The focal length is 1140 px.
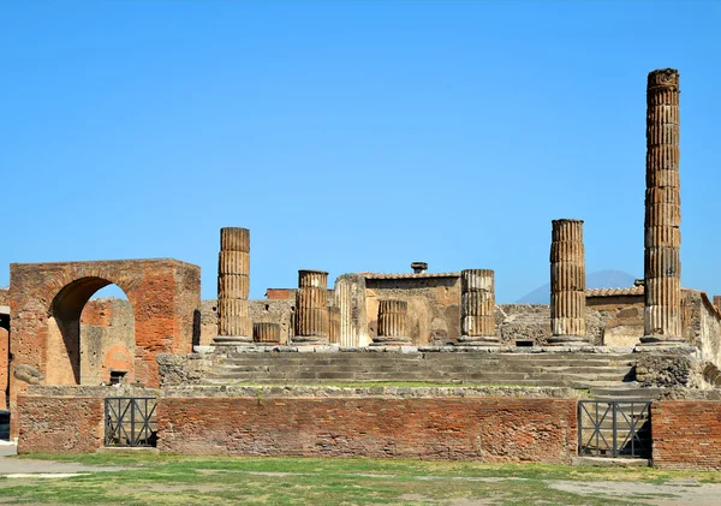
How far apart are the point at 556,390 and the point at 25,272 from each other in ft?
44.0

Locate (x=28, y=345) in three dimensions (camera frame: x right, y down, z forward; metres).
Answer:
(-7.06, 1.97, 24.14)

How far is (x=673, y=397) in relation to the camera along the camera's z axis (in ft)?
48.5

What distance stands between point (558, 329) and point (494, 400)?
22.2 ft

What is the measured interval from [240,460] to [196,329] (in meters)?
9.43

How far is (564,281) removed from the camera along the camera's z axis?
72.8ft

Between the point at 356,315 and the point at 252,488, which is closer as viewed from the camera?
the point at 252,488

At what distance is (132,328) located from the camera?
113 feet

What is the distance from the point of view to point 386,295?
110 feet

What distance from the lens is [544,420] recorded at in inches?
599

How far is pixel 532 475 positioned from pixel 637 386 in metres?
4.53

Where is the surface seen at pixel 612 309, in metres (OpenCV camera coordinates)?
(6.62, 1.48, 29.84)

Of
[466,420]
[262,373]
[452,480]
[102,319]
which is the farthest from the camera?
[102,319]

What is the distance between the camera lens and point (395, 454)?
15734mm

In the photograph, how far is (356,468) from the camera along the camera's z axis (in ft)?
47.9

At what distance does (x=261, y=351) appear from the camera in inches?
840

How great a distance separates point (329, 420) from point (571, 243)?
8071 mm

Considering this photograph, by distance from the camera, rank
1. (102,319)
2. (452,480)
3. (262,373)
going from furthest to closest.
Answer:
(102,319), (262,373), (452,480)

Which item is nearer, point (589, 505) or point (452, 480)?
point (589, 505)

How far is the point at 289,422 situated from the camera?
16.3 metres

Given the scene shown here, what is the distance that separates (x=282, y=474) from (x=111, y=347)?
20.4m

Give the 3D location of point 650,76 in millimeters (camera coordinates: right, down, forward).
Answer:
(5294, -3222, 20719)

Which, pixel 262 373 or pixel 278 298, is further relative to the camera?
pixel 278 298
